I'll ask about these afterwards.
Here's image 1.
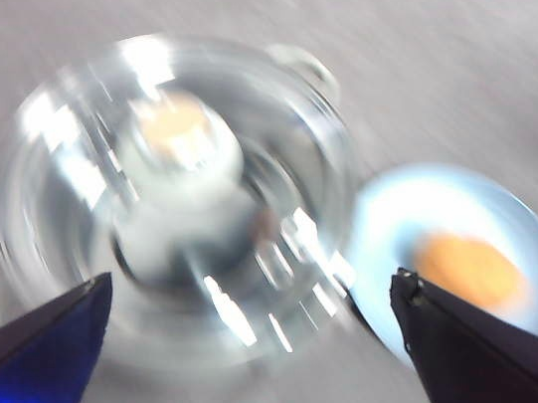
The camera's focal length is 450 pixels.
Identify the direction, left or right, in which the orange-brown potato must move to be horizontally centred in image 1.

left

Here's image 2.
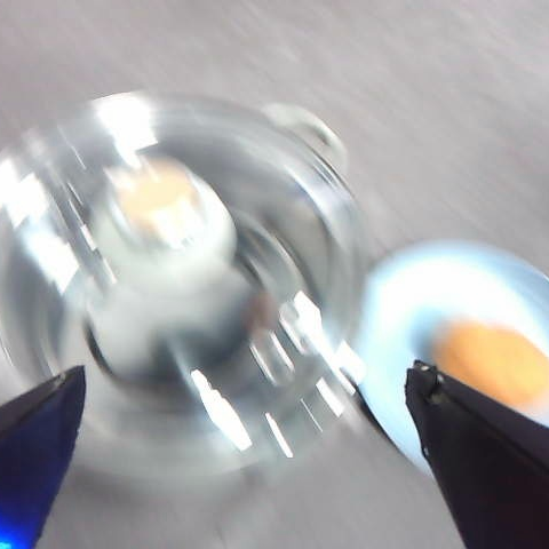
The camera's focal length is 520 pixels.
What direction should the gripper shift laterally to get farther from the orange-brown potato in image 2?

left

